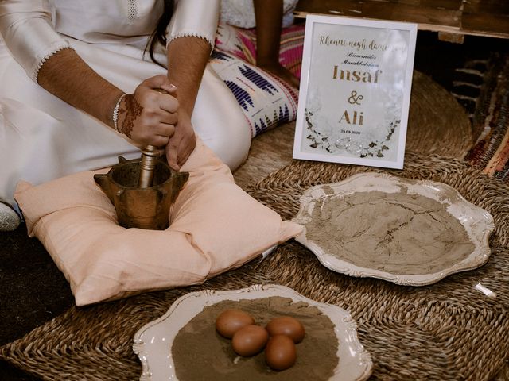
Looking through the camera, the decorative pillow @ [141, 252] is about 160 centimetres away.
The Euclidean distance from the ceramic plate @ [393, 228] to the brown egg @ [232, 321] measures 43 centimetres.
Comparing the brown egg @ [232, 321] and the surface at [461, 117], the smaller distance from the camera belongs to the brown egg @ [232, 321].
In this image, the depth of the gold bangle is roughly 173 centimetres.
The photo places the ceramic plate @ [393, 228] at a depth of 180 centimetres.
The camera is separated from the patterned cushion @ [256, 81] by 222 centimetres.
